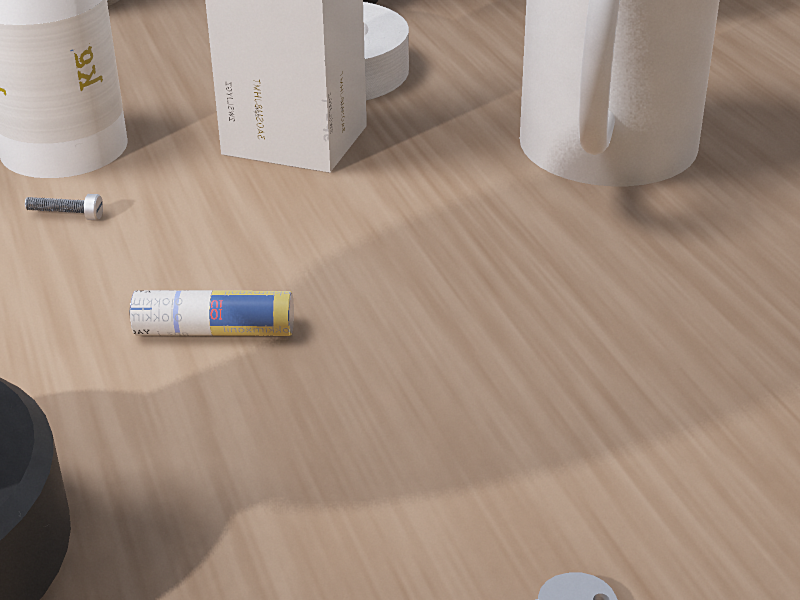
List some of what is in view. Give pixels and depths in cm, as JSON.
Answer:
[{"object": "bolt", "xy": [68, 205], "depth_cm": 46.5}]

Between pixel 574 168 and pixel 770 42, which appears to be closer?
pixel 574 168

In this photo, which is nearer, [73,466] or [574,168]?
[73,466]

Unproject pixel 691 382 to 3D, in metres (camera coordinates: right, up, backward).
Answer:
(0.088, -0.025, -0.389)

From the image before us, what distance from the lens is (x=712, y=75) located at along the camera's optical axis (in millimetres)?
561

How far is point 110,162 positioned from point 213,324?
13.0 cm

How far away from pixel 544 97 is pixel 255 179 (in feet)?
0.372

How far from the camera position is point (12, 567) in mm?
303

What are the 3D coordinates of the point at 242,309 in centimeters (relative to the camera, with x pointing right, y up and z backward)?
(-4.9, -0.3, -40.1)

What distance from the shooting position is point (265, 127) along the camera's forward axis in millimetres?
492

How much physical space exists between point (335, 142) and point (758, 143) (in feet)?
0.550

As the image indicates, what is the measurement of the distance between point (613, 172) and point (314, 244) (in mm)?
117

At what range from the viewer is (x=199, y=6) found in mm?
629

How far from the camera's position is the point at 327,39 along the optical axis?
0.465 m

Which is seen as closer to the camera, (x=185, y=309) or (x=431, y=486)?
(x=431, y=486)

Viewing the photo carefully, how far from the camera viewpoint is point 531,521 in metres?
0.342

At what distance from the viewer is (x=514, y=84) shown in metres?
0.555

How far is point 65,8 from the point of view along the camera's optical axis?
459 millimetres
